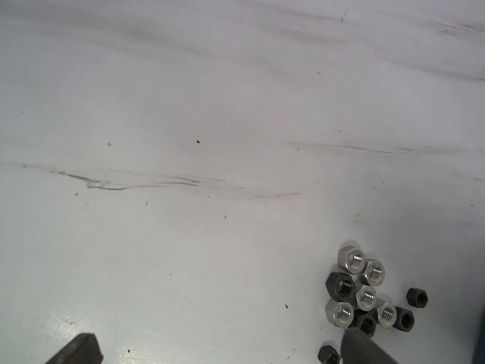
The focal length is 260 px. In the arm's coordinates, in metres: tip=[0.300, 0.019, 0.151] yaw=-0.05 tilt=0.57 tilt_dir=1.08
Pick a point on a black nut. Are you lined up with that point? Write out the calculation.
Black nut: pixel (328, 356)
Spot straight below the gripper: (169, 263)
Error right in the image ≈ 0.154 m
Error up in the image ≈ -0.091 m
Image right, in the arm's axes = (cos(yaw), sin(yaw)) = (cos(-0.05), sin(-0.05)) = (0.999, -0.050)
Image up, in the arm's axes = (-sin(yaw), cos(yaw)) = (0.050, 0.999)
Move = error right × image right + error up × image up = 0.154 × (0.999, -0.050) + (-0.091) × (0.050, 0.999) = (0.149, -0.099) m
Target = tip + move = (0.300, 0.019) + (0.149, -0.099) = (0.449, -0.080) m
Length of the move = √(0.149² + (-0.099)²) = 0.179 m
Lined up (within 0.02 m)? 0.179 ≥ 0.02, so no
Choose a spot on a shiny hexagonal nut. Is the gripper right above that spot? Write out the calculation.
Shiny hexagonal nut: pixel (351, 257)
Spot straight below the gripper: (169, 263)
Error right in the image ≈ 0.185 m
Error up in the image ≈ -0.004 m
Image right, in the arm's axes = (cos(yaw), sin(yaw)) = (cos(-0.05), sin(-0.05)) = (0.999, -0.050)
Image up, in the arm's axes = (-sin(yaw), cos(yaw)) = (0.050, 0.999)
Move = error right × image right + error up × image up = 0.185 × (0.999, -0.050) + (-0.004) × (0.050, 0.999) = (0.185, -0.013) m
Target = tip + move = (0.300, 0.019) + (0.185, -0.013) = (0.485, 0.006) m
Length of the move = √(0.185² + (-0.013)²) = 0.185 m
Lined up (within 0.02 m)? 0.185 ≥ 0.02, so no
